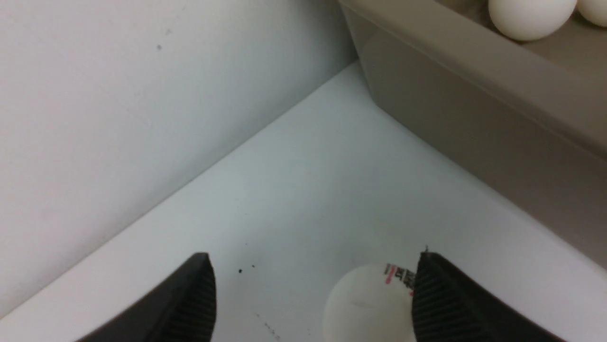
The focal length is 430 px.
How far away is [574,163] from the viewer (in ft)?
0.41

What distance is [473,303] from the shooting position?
0.09 m

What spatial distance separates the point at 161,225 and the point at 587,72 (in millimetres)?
222

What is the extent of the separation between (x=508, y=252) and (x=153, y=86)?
157mm

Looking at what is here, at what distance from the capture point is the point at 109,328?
7.9cm

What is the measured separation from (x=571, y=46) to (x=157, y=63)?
20.8 centimetres

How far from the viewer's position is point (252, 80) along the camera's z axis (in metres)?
0.21

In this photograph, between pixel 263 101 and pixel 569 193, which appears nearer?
pixel 569 193

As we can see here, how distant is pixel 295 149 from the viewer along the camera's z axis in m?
0.21

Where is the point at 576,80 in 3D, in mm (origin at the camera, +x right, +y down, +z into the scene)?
(64, -22, 101)

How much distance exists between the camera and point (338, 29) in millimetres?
227

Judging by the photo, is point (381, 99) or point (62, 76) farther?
point (381, 99)

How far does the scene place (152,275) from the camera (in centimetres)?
18.5

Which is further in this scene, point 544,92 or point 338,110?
point 338,110

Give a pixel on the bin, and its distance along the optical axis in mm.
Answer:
(474, 109), 145 mm

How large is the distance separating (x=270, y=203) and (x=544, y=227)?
11.6 centimetres

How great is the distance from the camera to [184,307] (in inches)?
3.61

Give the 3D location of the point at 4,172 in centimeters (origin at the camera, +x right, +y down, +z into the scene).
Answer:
(-10.8, -0.1, 15.4)
